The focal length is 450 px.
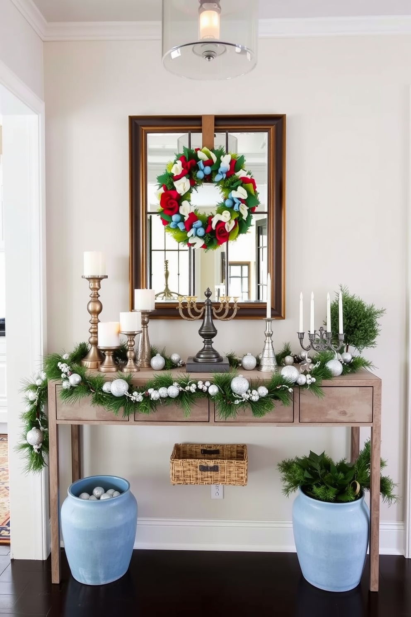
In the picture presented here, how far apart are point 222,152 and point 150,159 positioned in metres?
0.39

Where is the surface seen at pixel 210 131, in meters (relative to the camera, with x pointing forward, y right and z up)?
(2.24, 0.03, 0.88)

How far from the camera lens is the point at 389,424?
2312 mm

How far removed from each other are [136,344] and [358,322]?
1099 millimetres

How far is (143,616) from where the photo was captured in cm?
185

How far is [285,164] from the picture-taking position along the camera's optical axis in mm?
2260

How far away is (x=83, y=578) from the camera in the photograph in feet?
6.68

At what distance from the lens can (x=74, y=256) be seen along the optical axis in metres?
2.35

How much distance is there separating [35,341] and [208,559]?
4.57 ft

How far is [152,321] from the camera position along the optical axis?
2.35m

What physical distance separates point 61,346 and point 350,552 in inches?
66.0

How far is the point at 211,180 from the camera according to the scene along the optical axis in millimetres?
2129

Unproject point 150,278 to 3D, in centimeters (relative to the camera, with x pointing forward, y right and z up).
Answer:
(232, -28, 15)

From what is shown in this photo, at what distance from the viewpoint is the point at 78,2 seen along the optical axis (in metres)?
2.08

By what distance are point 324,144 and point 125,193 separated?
1.03 metres

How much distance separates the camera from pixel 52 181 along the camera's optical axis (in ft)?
7.63

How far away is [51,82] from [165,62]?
44.4 inches

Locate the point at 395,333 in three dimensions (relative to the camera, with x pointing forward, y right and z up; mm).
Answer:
(2301, 965, -128)
